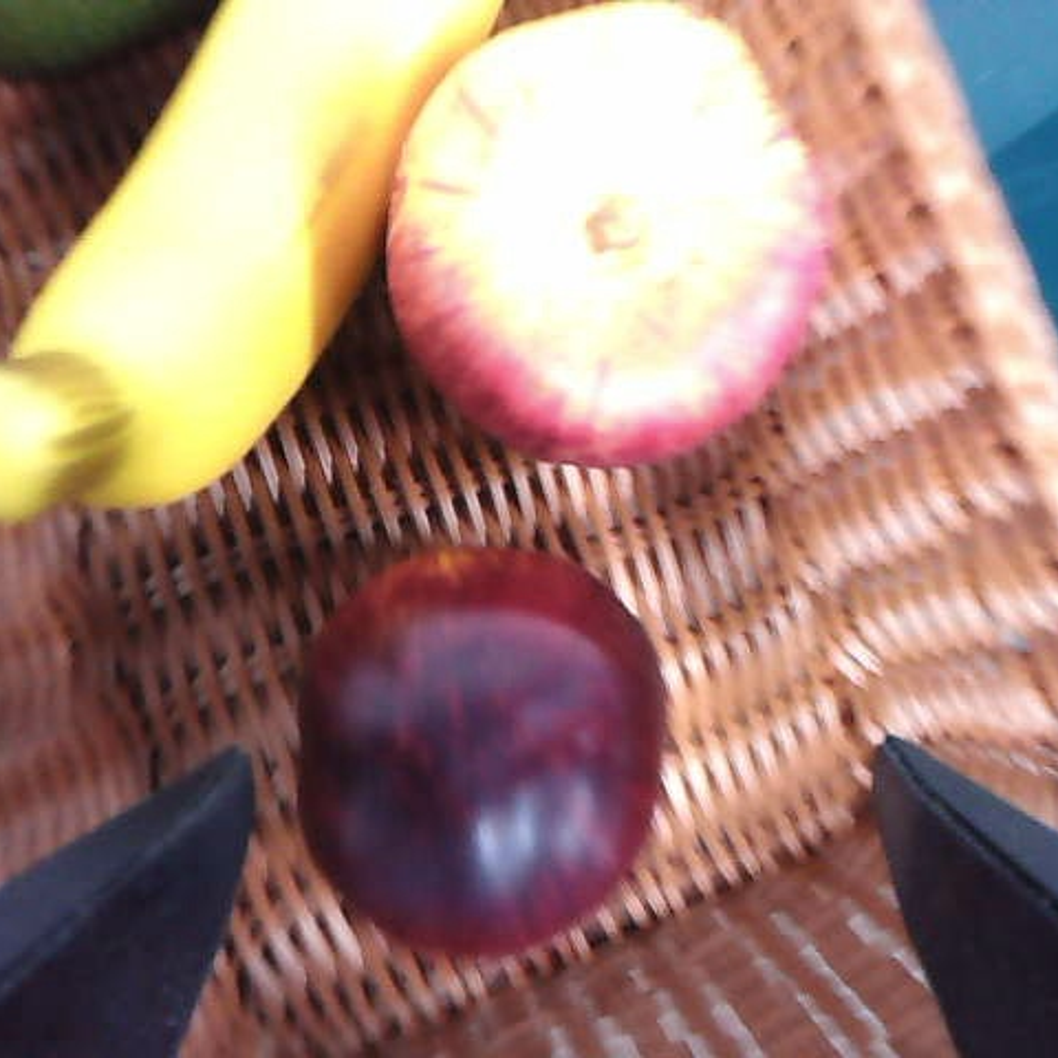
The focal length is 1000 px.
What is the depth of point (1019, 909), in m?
0.089
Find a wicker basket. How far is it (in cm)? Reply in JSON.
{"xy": [907, 556], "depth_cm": 18.5}
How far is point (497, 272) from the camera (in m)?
0.136
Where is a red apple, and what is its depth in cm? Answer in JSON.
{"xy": [607, 230], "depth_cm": 13.7}
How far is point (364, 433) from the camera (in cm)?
19.4
